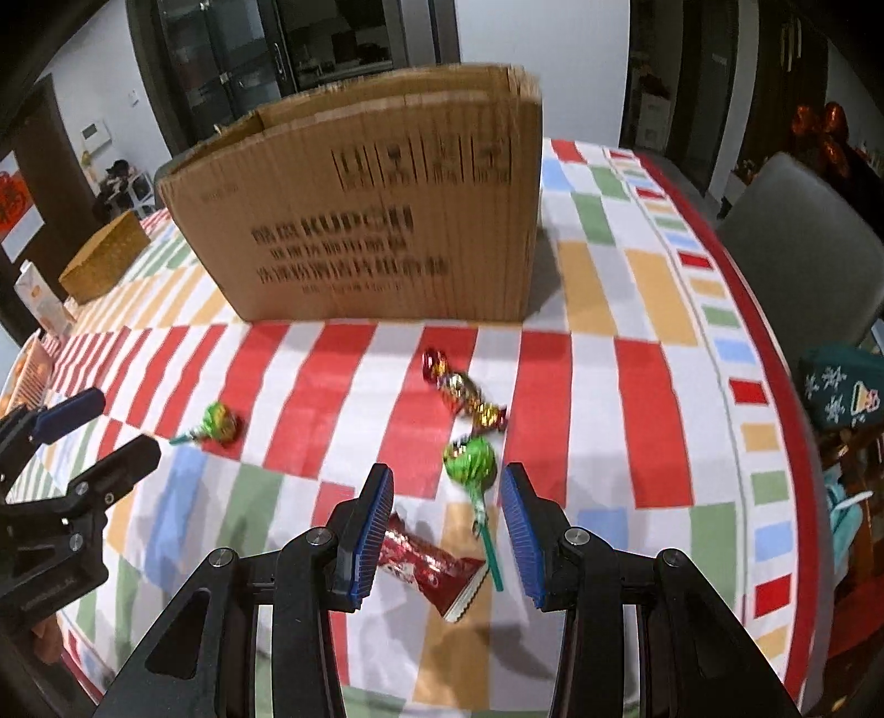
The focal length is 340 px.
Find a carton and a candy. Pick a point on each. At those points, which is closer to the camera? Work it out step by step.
Carton: at (385, 195), depth ≈ 14.9 cm
Candy: at (462, 395), depth ≈ 18.3 cm
Depths: 14.9 < 18.3
Answer: carton
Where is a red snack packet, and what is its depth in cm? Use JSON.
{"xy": [449, 581], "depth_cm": 13.3}
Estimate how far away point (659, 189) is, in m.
0.346
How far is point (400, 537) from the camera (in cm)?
14.7
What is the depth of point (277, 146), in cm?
12.1
